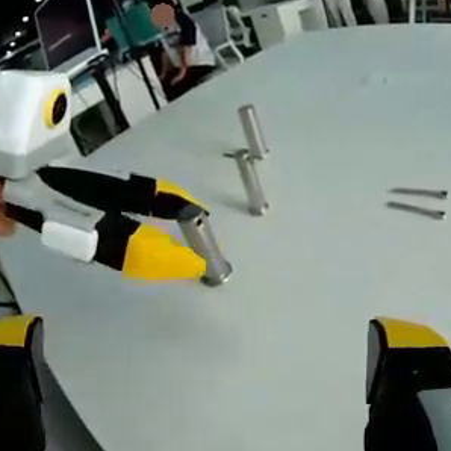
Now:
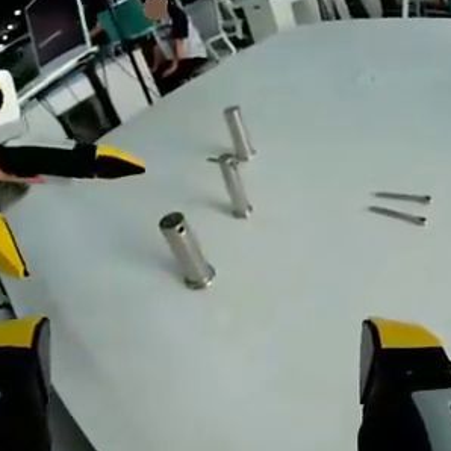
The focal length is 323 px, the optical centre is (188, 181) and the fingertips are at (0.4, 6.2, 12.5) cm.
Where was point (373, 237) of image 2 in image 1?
[390, 232]
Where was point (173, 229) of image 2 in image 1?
[191, 222]
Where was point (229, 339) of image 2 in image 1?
[246, 336]
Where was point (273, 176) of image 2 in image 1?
[286, 175]
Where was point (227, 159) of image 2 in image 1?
[244, 155]
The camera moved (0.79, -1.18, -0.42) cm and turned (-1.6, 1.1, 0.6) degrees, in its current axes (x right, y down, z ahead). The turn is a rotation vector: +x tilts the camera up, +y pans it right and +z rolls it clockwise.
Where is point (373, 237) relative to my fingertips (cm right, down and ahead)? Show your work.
In image 1: (390, 232)
Lens distortion: large, but it has little effect on this depth
With the camera's turn undone = (390, 232) rotated by (1.6, -1.1, -0.6) degrees = (381, 220)
Disparity in y = 220 − 237 = -17 px
Pixels from centre = 220 − 181 = 39 px
Depth = (focal length × move down − pixels from centre × move ahead) ÷ disparity = (323 × (-1.18) − 39 × (-0.42)) ÷ (-17) = (-381.14 − (-16.38)) ÷ (-17) = -364.76 ÷ (-17) = 21.5 cm
Right of the camera ≈ 14.1 cm
Down from the camera ≈ 4.2 cm
From the fingertips = (right, down, depth) − fingertips = (14.1, 4.2, 21.5) − (0.4, 6.2, 12.5) = (13.7, -2.0, 9.0) cm
Is that point where the fingertips would close? no
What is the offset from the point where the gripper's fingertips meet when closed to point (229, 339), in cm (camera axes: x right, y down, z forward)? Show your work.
In image 1: (246, 336)
Lens distortion: too large to triangulate
Depth ≈ 19.8 cm
Right of the camera ≈ 2.8 cm
Down from the camera ≈ 10.7 cm
From the fingertips = (right, down, depth) − fingertips = (2.8, 10.7, 19.8) − (0.4, 6.2, 12.5) = (2.4, 4.5, 7.3) cm
Is that point where the fingertips would close? no
